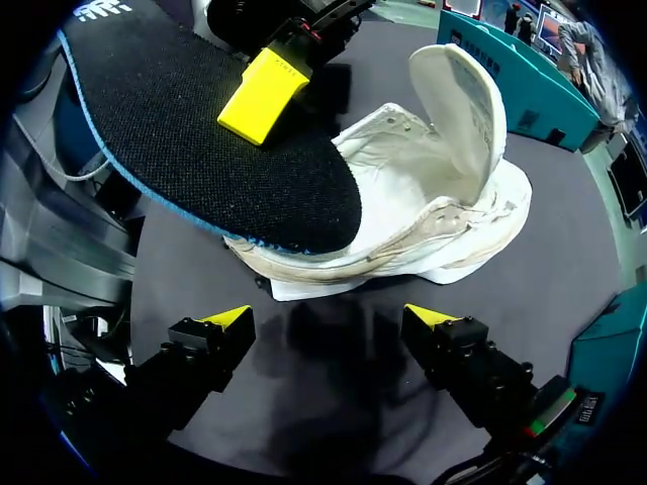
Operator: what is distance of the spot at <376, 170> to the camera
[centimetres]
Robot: Roughly 15.5 centimeters.
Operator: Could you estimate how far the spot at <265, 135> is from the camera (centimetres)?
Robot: Roughly 7.5 centimeters.
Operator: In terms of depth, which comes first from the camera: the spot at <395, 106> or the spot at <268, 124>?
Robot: The spot at <268, 124> is nearer.
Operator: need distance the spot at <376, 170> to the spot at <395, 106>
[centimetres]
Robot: Somewhere around 5.6 centimeters.
